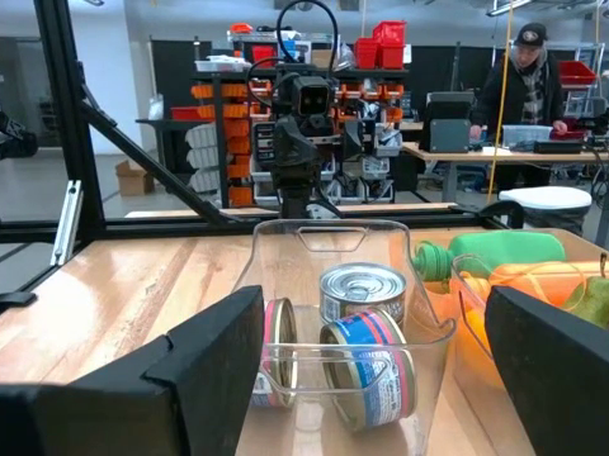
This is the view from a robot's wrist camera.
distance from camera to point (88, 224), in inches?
28.8in
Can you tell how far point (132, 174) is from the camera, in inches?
172.6in
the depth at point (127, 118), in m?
4.887m
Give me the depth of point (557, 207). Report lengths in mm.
1872mm
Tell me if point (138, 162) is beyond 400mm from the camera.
yes
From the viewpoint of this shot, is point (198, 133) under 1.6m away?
no
